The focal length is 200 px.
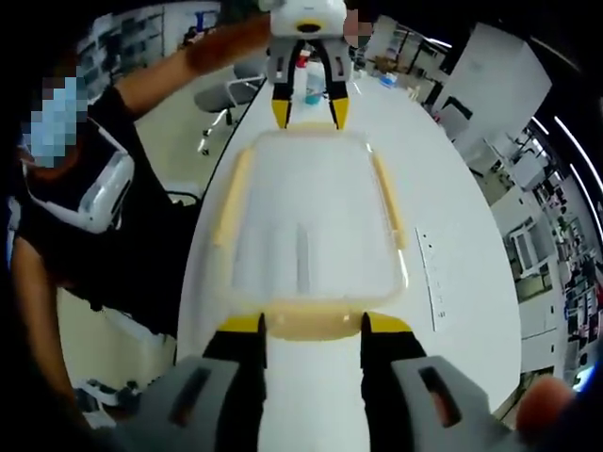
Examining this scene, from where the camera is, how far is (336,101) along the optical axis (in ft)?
0.647

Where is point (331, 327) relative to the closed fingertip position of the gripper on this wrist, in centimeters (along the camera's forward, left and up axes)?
(-1.0, -0.1, -0.9)

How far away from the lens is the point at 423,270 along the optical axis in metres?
0.453

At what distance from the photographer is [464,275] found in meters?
0.470

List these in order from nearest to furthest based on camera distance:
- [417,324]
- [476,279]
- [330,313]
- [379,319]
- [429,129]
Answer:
[379,319] → [330,313] → [417,324] → [476,279] → [429,129]

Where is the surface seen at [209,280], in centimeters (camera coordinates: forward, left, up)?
(34.8, 20.3, -10.2)

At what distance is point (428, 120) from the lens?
1.064 meters

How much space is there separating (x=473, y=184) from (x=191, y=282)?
122.9 centimetres

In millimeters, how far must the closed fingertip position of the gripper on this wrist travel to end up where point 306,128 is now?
206

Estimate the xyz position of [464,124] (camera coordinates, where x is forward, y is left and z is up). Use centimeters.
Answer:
(108.4, -123.3, 84.5)

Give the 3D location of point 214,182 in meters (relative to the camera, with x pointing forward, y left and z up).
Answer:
(0.463, 0.254, 0.122)

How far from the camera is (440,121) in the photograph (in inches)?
49.34

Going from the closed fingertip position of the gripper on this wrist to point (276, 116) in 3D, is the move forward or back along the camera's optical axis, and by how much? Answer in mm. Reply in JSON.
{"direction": "forward", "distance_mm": 83}

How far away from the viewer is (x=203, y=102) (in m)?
1.119

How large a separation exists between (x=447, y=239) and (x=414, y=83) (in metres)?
6.390

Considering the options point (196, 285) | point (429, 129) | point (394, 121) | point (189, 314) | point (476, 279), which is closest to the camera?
point (189, 314)

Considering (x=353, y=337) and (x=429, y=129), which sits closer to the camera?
(x=353, y=337)

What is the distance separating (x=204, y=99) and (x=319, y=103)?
3.369ft

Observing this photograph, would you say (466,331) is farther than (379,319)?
Yes

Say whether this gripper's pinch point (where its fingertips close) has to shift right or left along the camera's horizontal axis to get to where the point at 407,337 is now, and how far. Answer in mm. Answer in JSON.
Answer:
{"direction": "right", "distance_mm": 32}

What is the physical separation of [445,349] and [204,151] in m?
2.017

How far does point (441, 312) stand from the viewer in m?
0.400

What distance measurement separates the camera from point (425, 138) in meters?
0.860

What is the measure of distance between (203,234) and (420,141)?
100.1 cm

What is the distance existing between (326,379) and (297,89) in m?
1.150

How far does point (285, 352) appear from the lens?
12.22 inches

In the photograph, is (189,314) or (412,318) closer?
(189,314)
